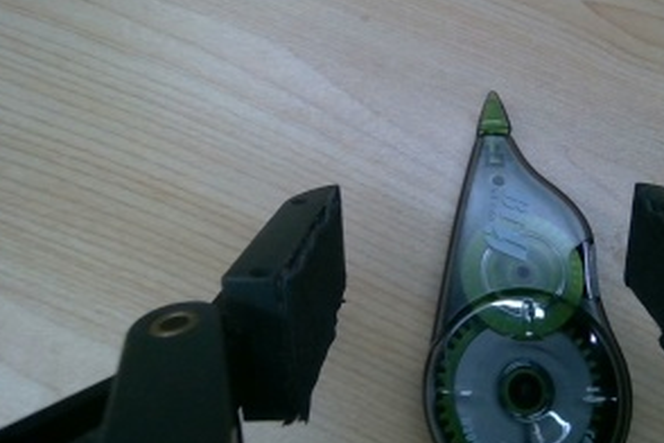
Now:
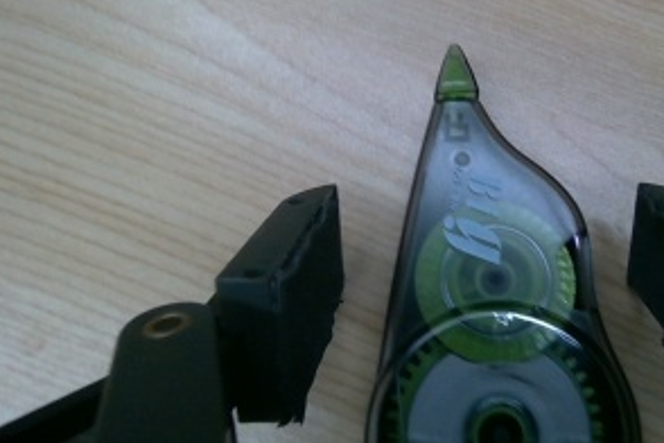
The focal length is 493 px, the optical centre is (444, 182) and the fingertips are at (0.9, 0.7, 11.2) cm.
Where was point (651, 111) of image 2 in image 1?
[645, 149]
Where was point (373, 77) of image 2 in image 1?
[426, 114]
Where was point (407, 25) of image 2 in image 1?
[453, 73]
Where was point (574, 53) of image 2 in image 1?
[584, 100]
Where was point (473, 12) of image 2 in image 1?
[504, 64]
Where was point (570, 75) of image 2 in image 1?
[580, 118]
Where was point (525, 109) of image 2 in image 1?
[545, 143]
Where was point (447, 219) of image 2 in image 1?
[487, 225]
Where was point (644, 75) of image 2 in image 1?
[640, 120]
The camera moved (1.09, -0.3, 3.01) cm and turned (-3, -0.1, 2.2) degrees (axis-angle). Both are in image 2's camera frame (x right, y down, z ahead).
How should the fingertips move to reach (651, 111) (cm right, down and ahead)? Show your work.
Same point in image 1: (645, 149)
Lens distortion: small
Corrected for the turn = (645, 149) rotated by (3, 0.1, -2.2) degrees = (645, 115)
Parallax in x = 645 − 651 = -6 px, too small to triangulate
Depth by eye ≈ 12.0 cm
Right of the camera = (x − centre x) × depth / focal length = (651 − 444) × 12.0 / 493 = 5.0 cm
Down from the camera = (y − centre y) × depth / focal length = (111 − 182) × 12.0 / 493 = -1.7 cm
Offset = (right, down, depth) − fingertips = (5.0, -1.7, 12.0) − (0.9, 0.7, 11.2) = (4.1, -2.4, 0.8) cm
Would closing now pinch that exact spot? no
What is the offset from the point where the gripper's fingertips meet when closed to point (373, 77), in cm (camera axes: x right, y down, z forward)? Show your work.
Same point in image 1: (426, 114)
Lens distortion: small
Corrected for the turn = (426, 114) rotated by (3, 0.1, -2.2) degrees = (424, 88)
Parallax in x = 424 − 373 = 51 px
Pixels from centre = 424 − 444 = -20 px
Depth = (focal length × move right − pixels from centre × move ahead) / parallax = (493 × 1.09 − (-20) × 3.01) / 51 = (537.37 − (-60.2)) / 51 = 597.57 / 51 = 11.7 cm
Right of the camera = (x − centre x) × depth / focal length = (373 − 444) × 11.7 / 493 = -1.7 cm
Down from the camera = (y − centre y) × depth / focal length = (77 − 182) × 11.7 / 493 = -2.5 cm
Offset = (right, down, depth) − fingertips = (-1.7, -2.5, 11.7) − (0.9, 0.7, 11.2) = (-2.6, -3.2, 0.5) cm
Would closing now pinch that exact spot? no
